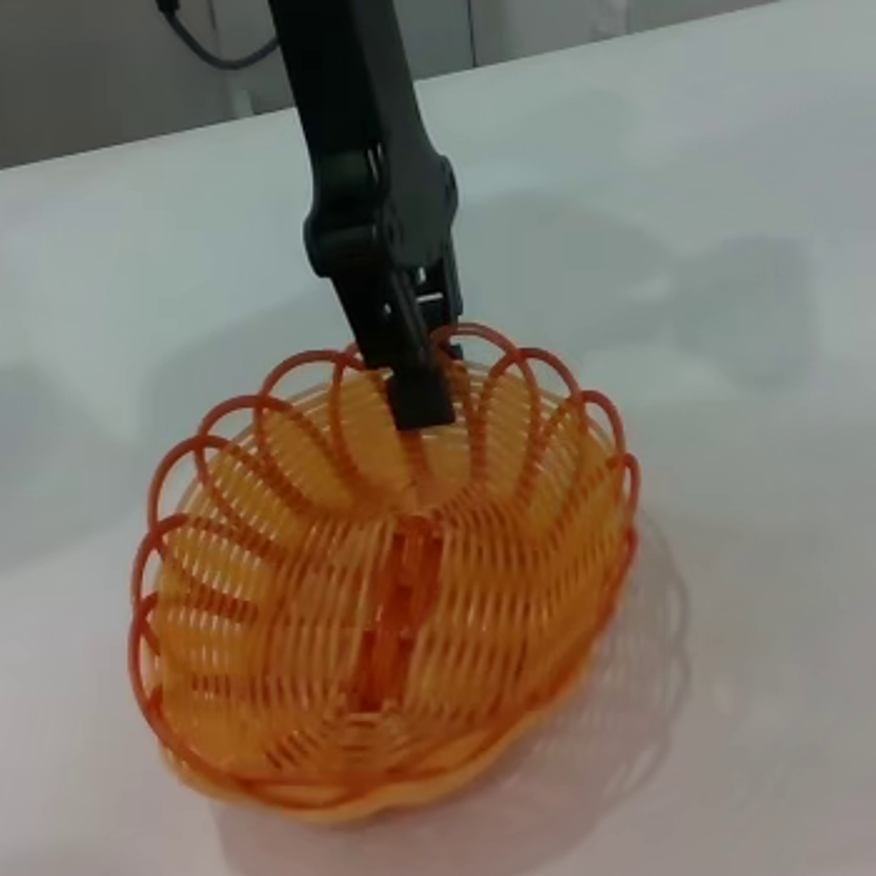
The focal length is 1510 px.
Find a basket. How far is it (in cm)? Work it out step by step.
Location: (366, 599)
Opposite edges: (134, 622), (633, 531)
Apparent size = sqrt((633 - 134)^2 + (622 - 531)^2) = 507 px
True size ≈ 14.7 cm
Distance from the camera = focal length * true size / apparent size = 1510 * 14.7 / 507 = 43.8 cm
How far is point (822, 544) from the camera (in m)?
0.48
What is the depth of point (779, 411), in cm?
54.2
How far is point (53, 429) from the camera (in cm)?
56.7
